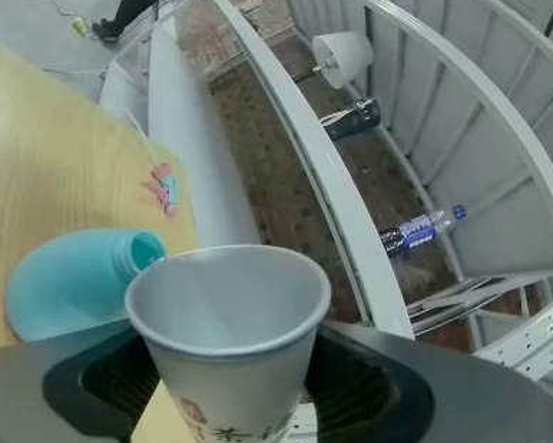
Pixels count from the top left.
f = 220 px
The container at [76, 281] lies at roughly 0.075 m from the camera.
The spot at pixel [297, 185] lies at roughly 1.135 m from the camera.
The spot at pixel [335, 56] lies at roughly 0.642 m from the camera.
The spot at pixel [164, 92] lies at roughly 0.733 m from the camera.
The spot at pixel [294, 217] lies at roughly 1.101 m from the camera.
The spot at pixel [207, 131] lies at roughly 1.016 m from the camera.
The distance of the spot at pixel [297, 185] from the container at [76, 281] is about 1.101 m.
